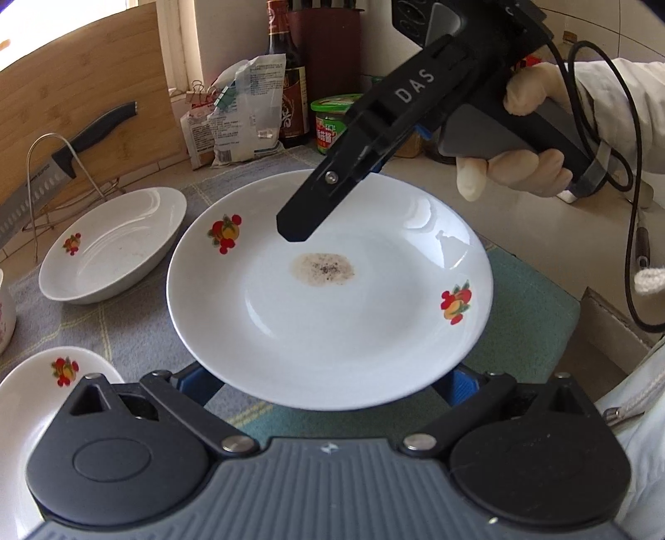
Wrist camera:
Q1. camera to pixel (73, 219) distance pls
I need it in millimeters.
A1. approx. 317 mm

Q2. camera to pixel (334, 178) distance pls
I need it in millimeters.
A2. approx. 119 mm

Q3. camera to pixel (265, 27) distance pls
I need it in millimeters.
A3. approx. 390 mm

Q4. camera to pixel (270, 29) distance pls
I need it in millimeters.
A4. approx. 332 mm

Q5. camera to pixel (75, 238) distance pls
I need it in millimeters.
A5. approx. 268 mm

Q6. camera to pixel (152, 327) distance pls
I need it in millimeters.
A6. approx. 206 mm

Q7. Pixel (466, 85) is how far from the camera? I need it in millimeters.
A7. approx. 128 mm

